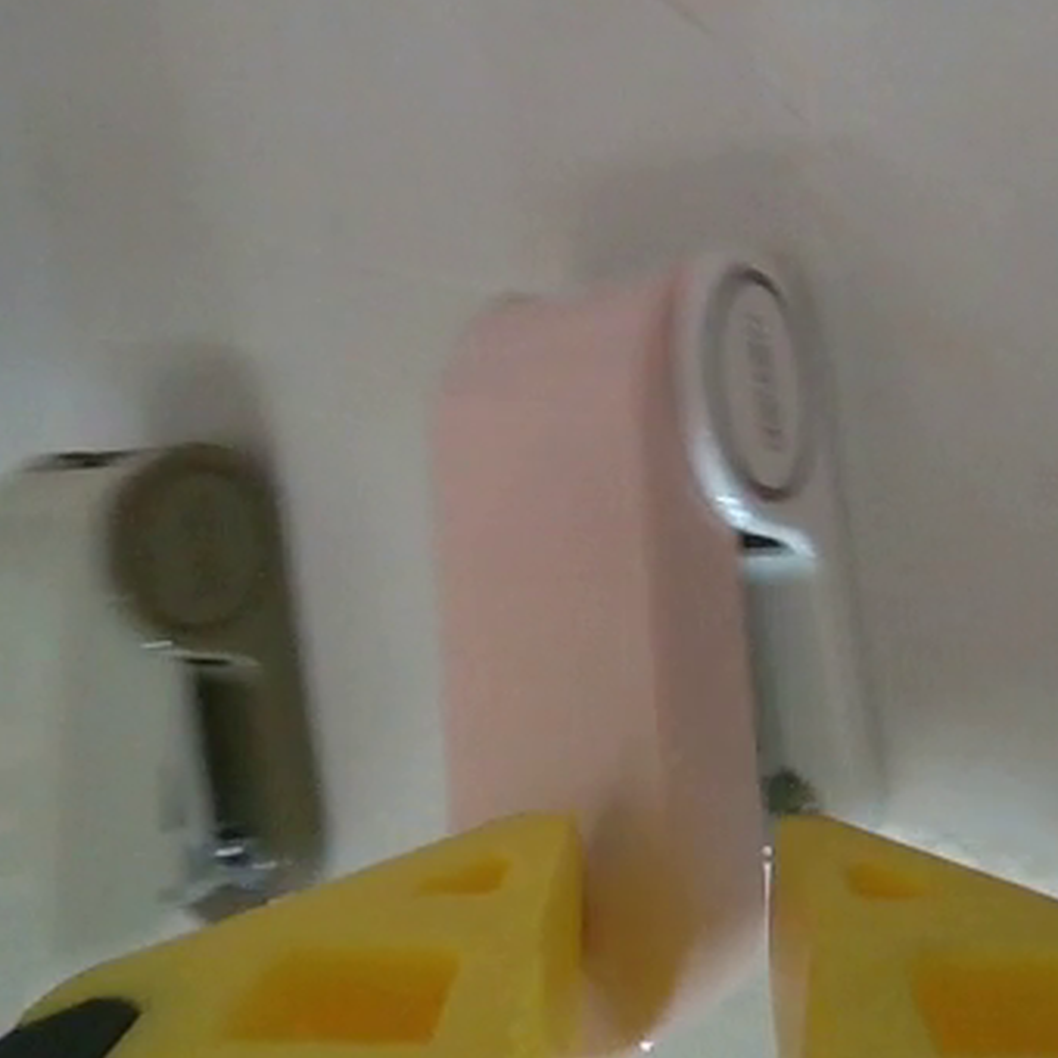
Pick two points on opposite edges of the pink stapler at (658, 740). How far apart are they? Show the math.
Physical span ≈ 5.6 cm
Edge pixels: (597, 292), (694, 1001)
Span in the image = sqrt((694 - 597)^2 + (1001 - 292)^2) = 716 px
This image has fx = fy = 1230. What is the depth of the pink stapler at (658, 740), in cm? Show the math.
Depth = focal length * physical span / span in the image = 1230 * 5.6 / 716 = 9.6 cm
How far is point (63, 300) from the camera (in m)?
0.174
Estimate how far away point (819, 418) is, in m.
0.120
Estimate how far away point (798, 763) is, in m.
0.117
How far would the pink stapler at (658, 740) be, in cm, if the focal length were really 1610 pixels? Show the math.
Depth = focal length * physical span / span in the image = 1610 * 5.6 / 716 = 12.6 cm
